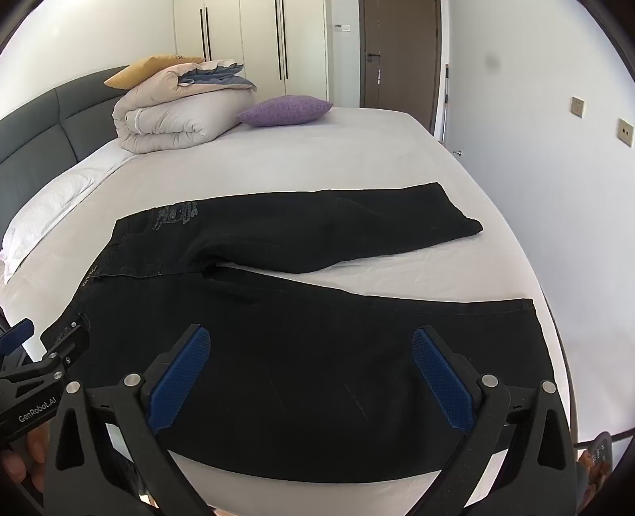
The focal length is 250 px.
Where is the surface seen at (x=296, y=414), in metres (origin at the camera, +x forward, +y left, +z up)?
(0.213, 0.020, -0.155)

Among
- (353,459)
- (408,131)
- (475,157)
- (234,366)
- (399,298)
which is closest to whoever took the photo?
(353,459)

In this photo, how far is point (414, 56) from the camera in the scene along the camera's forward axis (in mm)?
1770

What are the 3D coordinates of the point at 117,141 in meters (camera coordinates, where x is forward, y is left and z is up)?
(0.952, 1.132, 0.664)

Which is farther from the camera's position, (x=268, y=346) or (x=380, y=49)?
(x=380, y=49)

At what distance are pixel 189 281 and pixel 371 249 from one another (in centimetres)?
26.9

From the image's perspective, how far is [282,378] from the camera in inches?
9.12

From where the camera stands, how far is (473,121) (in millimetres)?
1501

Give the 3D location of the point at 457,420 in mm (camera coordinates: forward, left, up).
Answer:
(66, -51, -59)

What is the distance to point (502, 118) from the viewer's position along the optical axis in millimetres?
1112

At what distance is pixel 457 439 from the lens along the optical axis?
0.605ft

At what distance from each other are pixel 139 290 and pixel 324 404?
305 millimetres

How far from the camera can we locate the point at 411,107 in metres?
2.159

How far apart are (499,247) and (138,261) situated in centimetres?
66.6

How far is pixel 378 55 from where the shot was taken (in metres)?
1.827

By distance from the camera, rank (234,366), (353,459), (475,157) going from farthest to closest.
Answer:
(475,157) > (234,366) > (353,459)

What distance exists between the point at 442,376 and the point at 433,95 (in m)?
2.889

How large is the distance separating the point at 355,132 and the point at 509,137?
3.693 ft

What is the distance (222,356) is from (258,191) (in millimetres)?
401

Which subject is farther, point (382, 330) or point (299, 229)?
point (299, 229)

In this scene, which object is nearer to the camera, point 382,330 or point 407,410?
point 407,410

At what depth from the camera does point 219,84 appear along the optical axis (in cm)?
87.2

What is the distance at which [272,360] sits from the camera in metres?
0.246
